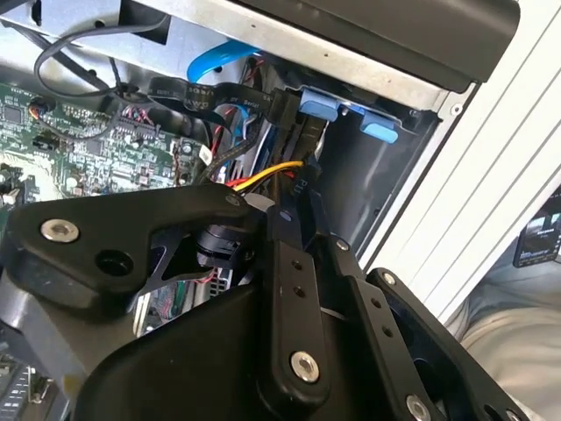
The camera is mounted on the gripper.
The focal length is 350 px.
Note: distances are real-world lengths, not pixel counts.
The vector from point x=25, y=322 to point x=170, y=38 has a length of 0.16 m.
The 3D distance between point x=224, y=303 and point x=44, y=220 comes to 0.04 m.
Of the two, point x=170, y=38 and point x=224, y=303, the farther is point x=170, y=38.
The Euclidean distance from point x=526, y=122 to point x=525, y=67 measures 0.06 m.
In camera coordinates, point x=267, y=238 has a depth of 0.10 m.
Out of point x=44, y=220 and point x=526, y=122, the one further from the camera is point x=526, y=122.
